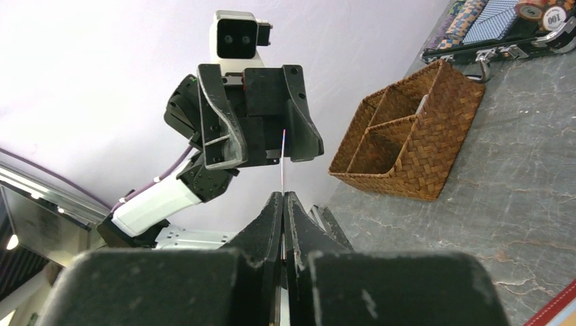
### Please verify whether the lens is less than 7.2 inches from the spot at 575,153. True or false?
False.

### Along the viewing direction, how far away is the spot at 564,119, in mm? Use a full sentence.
The spot at 564,119 has a depth from the camera of 291 millimeters.

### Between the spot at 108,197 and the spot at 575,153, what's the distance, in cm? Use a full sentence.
A straight line from the spot at 108,197 to the spot at 575,153 would be 91.0 centimeters long.

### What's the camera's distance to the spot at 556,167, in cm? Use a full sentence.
The z-distance from the camera to the spot at 556,167 is 27.4 centimeters.

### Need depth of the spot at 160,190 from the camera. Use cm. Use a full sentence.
Relative to the camera, the spot at 160,190 sits at a depth of 43.9 centimeters.

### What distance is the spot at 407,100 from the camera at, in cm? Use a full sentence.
The distance between the lens and the spot at 407,100 is 55.4 centimeters.

